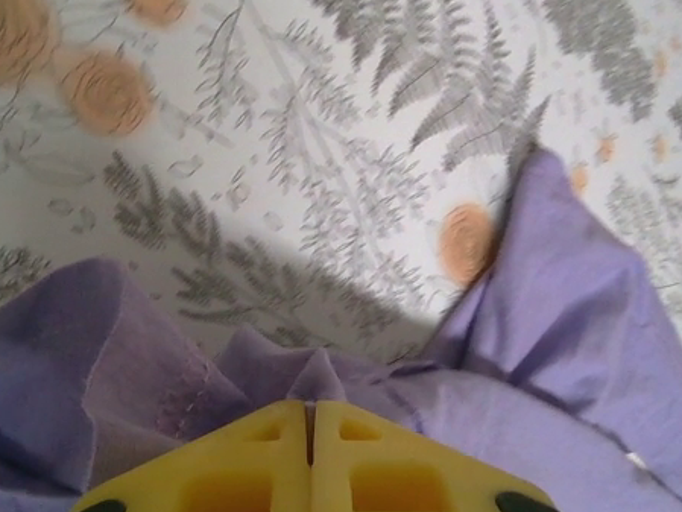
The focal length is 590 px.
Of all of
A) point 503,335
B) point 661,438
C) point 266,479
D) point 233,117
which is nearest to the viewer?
point 266,479

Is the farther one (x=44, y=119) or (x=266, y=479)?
(x=44, y=119)

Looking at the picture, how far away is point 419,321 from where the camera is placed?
0.865ft

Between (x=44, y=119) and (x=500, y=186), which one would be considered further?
(x=500, y=186)

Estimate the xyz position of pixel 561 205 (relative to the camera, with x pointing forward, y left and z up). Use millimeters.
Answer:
(308, -112, 26)

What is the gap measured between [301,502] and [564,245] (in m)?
0.268

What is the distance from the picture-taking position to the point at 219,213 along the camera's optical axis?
208mm

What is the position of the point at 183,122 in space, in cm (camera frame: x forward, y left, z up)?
(20.0, 5.5, 4.7)

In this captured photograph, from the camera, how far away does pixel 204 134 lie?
205 mm

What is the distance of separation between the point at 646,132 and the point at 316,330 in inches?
10.88

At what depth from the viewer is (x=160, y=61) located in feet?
0.641

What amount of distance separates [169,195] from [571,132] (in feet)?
0.783

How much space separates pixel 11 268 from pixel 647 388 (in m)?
0.322

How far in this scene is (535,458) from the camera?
27.0cm

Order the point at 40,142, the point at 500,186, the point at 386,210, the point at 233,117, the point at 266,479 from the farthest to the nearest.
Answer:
1. the point at 500,186
2. the point at 386,210
3. the point at 233,117
4. the point at 40,142
5. the point at 266,479

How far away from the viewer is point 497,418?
25.3 cm

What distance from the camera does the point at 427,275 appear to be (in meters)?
0.267

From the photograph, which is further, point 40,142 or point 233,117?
point 233,117

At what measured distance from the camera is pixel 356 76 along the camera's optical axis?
0.246 m

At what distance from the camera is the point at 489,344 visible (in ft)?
0.884

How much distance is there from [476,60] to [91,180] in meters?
0.196

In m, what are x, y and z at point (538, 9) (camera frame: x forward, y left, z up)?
(0.323, -0.108, 0.135)

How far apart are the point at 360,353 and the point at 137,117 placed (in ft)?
0.413
